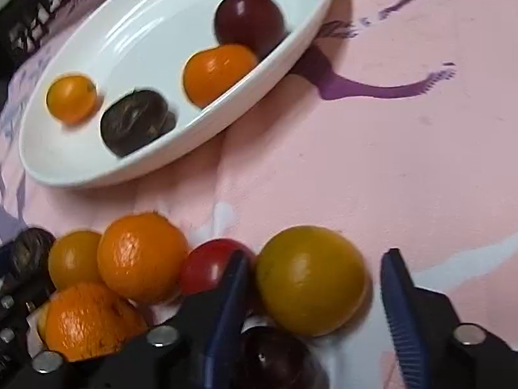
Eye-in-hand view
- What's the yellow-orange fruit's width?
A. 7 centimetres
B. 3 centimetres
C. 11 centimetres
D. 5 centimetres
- B
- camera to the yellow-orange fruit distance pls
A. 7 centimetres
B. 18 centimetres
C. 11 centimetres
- C
